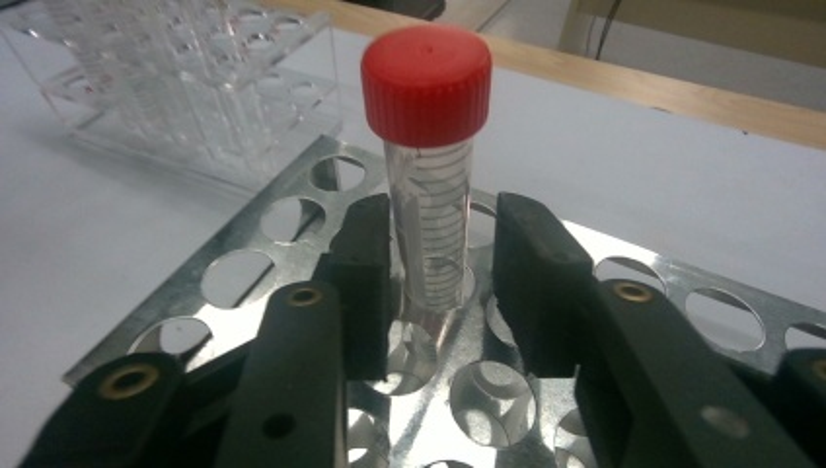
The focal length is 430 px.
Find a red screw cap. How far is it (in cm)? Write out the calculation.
Location: (425, 63)
Endpoints: (363, 86), (489, 86)
Size in pixels = 489 - 363 = 126 px
Physical size ≈ 2.0 cm
Distance from the camera = focal length · physical size / size in pixels = 430 · 2.0 / 126 = 6.8 cm
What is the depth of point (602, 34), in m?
1.299
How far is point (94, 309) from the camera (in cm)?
18.6
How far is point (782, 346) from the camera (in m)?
0.095
